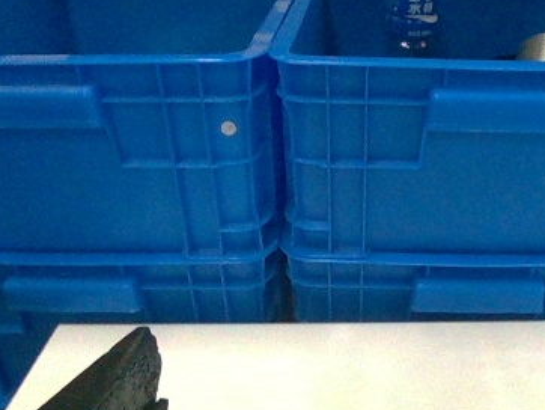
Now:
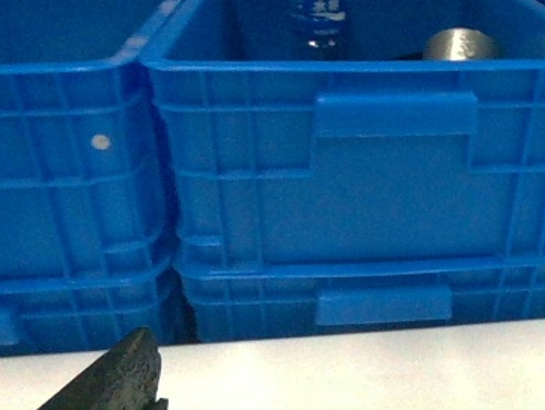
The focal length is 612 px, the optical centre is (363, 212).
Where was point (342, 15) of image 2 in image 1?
[435, 18]
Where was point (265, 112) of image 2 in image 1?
[382, 105]
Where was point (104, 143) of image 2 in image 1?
[231, 130]
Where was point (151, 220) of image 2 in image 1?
[264, 204]
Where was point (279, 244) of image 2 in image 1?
[382, 232]
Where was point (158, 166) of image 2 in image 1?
[273, 154]
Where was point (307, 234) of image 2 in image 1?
[410, 223]
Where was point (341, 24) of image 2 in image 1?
[433, 26]
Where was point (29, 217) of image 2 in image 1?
[158, 196]
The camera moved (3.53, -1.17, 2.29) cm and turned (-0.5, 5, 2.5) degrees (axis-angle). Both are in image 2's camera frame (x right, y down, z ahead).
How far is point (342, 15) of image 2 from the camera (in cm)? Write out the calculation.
In image 1: (435, 18)
Lens distortion: small
With the camera's turn undone = (435, 18) rotated by (0.5, -5, -2.5) degrees = (373, 11)
Shift in x = 373 - 342 = 31 px
Pixels from centre = 373 - 363 = 10 px
Depth = (focal length * move right - pixels from centre * move ahead) / shift = (612 * 3.53 - 10 * 2.29) / 31 = (2160.36 - 22.9) / 31 = 2137.46 / 31 = 69.0 cm
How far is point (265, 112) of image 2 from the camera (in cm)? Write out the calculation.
In image 1: (382, 105)
Lens distortion: small
With the camera's turn undone = (382, 105) rotated by (0.5, -5, -2.5) degrees = (324, 100)
Shift in x = 324 - 265 = 59 px
Pixels from centre = 324 - 363 = -39 px
Depth = (focal length * move right - pixels from centre * move ahead) / shift = (612 * 3.53 - (-39) * 2.29) / 59 = (2160.36 - (-89.31)) / 59 = 2249.67 / 59 = 38.1 cm
